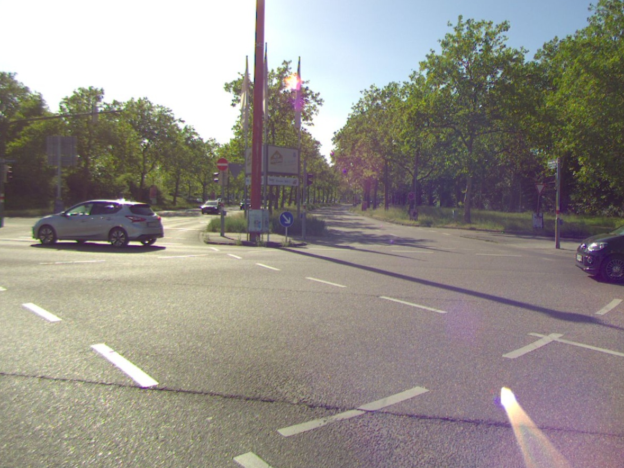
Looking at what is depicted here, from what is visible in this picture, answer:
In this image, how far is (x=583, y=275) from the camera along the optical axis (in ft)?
36.2

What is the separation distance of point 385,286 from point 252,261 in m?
5.16

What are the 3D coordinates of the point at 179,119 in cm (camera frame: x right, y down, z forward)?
(-1648, -1389, 6742)

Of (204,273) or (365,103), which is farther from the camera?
(365,103)

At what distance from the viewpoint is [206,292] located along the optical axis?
863 centimetres

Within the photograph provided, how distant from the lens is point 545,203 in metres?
57.4

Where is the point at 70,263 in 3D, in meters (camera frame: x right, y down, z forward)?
(-5.40, 0.63, 12.56)

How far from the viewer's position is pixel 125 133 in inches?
2023

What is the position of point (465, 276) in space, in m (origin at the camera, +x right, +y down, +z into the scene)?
(3.22, 0.86, 10.79)

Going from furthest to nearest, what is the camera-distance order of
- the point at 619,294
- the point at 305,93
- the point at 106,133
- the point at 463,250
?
the point at 106,133
the point at 305,93
the point at 463,250
the point at 619,294

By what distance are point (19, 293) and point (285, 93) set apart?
2905 centimetres

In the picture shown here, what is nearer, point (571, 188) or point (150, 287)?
point (150, 287)

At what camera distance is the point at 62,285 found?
9.40m

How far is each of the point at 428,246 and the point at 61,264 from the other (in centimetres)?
1145

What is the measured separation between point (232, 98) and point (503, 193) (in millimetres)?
50415

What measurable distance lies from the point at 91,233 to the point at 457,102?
26011mm

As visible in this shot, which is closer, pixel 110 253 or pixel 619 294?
pixel 619 294

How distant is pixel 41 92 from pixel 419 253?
55625mm

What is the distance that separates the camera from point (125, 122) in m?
54.3

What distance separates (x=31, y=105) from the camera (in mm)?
59099

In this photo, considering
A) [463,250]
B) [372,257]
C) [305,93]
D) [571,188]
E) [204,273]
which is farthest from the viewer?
[571,188]

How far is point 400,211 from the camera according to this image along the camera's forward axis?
189 ft

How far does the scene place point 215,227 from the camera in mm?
28021
